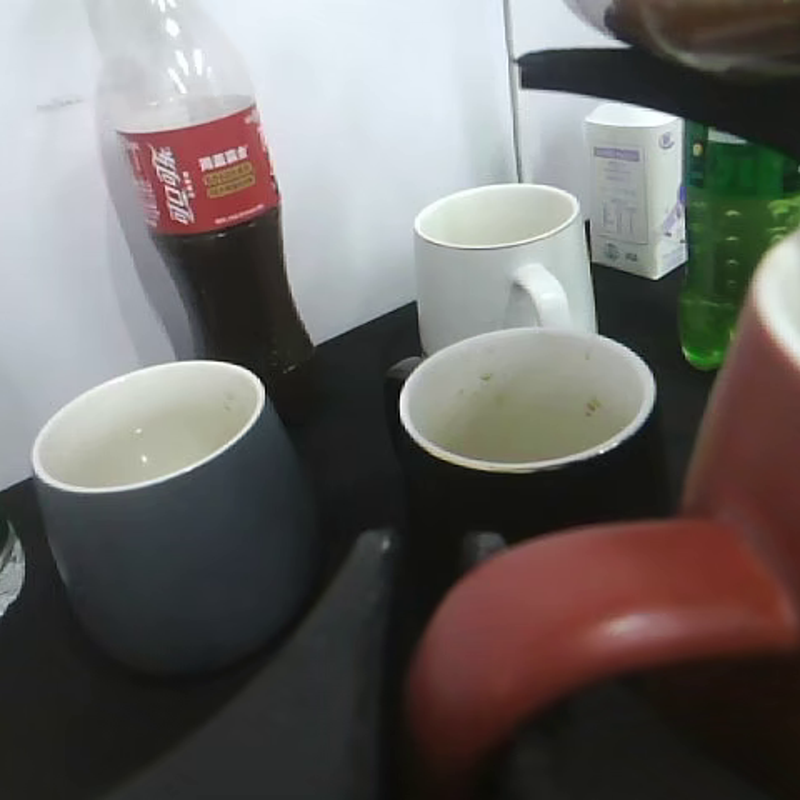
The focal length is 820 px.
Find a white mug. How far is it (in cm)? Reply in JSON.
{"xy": [502, 257], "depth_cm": 35.7}
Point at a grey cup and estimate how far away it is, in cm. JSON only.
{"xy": [179, 502], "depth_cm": 25.0}
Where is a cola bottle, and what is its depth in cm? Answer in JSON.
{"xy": [219, 219], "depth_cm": 34.7}
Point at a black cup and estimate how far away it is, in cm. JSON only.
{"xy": [527, 419], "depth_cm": 29.7}
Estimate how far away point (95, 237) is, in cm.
38.8
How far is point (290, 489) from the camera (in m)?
0.28
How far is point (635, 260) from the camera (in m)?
0.49
